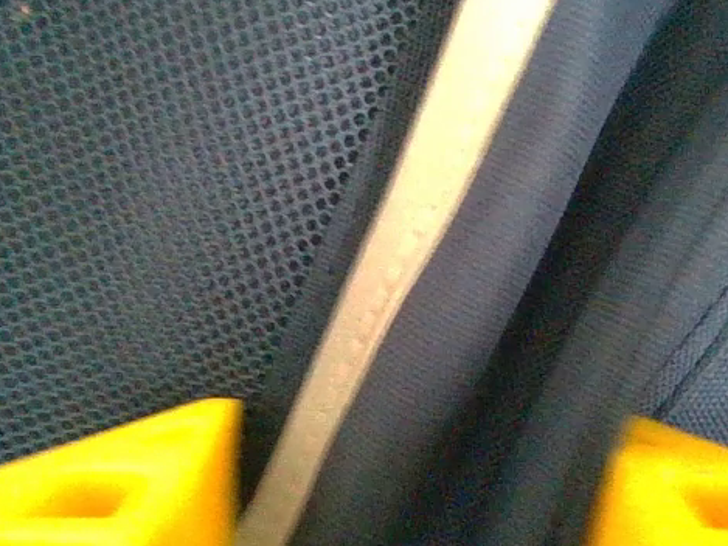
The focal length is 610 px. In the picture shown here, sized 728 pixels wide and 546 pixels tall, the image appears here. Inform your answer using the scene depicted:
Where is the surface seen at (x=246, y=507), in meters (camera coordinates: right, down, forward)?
(-0.018, 0.036, 0.096)

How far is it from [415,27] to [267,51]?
0.075 feet

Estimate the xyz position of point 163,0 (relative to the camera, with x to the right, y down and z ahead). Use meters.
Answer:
(-0.030, -0.041, 0.092)

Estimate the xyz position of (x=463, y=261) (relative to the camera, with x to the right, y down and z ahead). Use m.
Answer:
(0.014, -0.002, 0.086)

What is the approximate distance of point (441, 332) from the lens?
0.287ft

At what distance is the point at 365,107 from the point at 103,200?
4.3cm

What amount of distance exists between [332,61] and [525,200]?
0.036m

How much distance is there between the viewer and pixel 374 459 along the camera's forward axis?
9.2 cm

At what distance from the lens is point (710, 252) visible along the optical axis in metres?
0.069

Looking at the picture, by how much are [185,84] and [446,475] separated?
73 mm

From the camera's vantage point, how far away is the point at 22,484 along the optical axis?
7.1cm

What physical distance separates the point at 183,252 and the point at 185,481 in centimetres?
3.5

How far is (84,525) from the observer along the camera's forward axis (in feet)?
0.206

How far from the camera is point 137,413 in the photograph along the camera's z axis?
3.89 inches

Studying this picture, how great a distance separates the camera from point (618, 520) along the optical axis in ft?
0.241

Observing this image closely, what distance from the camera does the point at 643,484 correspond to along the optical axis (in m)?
0.068

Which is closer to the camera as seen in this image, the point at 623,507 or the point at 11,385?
the point at 623,507

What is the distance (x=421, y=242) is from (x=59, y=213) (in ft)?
0.186

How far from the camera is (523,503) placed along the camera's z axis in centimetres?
8.1
